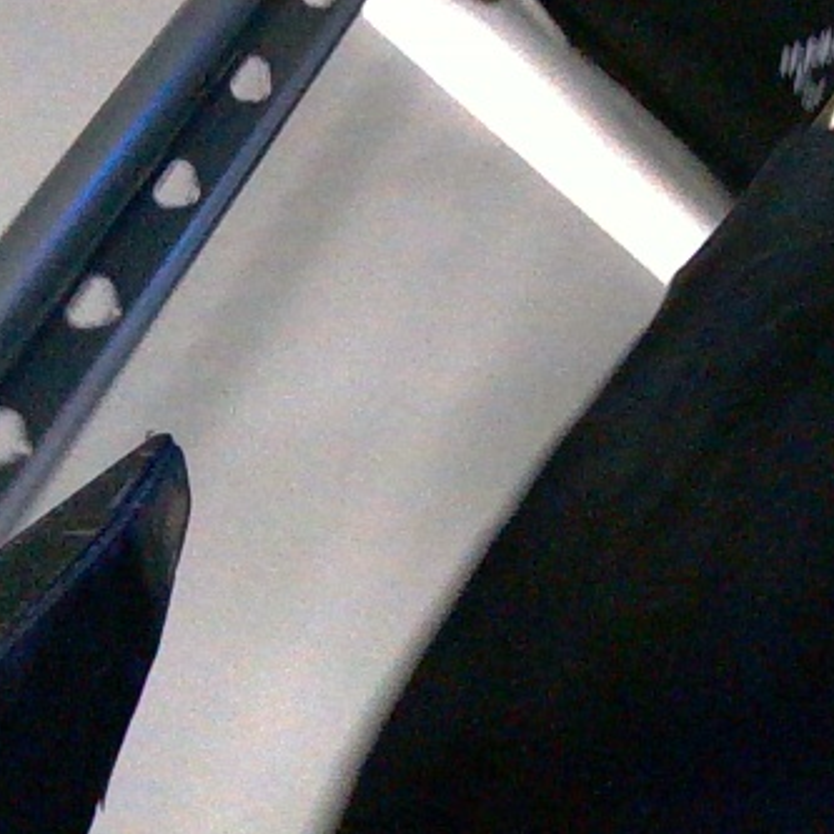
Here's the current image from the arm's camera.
The rail seen at (x=194, y=179): how far in front of the fingers, along the direction the hand points in cm? -> 29 cm
Left or right of the claw is the rail seen at (x=194, y=179)? -> Left
